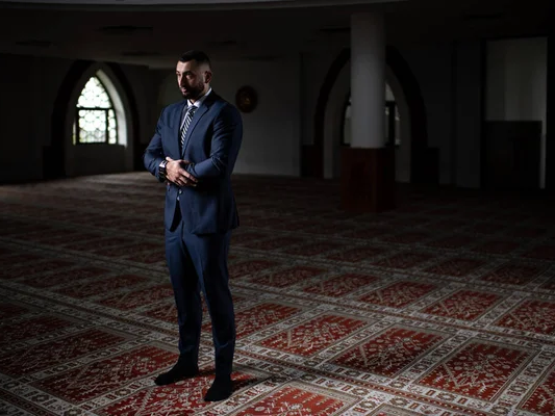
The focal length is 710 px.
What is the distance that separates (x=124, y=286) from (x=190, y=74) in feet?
9.03

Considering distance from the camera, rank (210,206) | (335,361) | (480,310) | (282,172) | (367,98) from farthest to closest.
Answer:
(282,172) > (367,98) > (480,310) > (335,361) > (210,206)

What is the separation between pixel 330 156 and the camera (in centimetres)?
1512

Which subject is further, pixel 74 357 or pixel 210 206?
pixel 74 357

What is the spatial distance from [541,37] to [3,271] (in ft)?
32.9

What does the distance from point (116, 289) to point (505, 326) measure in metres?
2.69

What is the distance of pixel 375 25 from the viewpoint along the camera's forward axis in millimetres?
9092

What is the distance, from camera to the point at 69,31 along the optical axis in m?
10.8

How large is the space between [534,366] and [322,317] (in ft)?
4.39

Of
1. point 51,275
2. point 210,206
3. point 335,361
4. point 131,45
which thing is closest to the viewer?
point 210,206

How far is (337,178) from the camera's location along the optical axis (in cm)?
1487

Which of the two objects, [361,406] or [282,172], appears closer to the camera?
[361,406]

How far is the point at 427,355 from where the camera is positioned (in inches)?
143

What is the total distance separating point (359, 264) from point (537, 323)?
2.00m

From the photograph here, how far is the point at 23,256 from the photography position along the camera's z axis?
6.44 m

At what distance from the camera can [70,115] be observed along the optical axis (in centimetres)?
1545

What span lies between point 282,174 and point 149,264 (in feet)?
32.5

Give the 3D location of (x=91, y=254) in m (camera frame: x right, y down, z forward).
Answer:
(-1.71, 0.43, 6.53)

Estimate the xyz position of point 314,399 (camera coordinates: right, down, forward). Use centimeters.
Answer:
(16, 82, 303)

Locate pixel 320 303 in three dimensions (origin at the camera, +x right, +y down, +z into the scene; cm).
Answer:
(28, 63, 473)

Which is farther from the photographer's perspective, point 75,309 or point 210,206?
point 75,309

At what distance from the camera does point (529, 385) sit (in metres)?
3.20

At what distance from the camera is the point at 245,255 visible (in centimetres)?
644
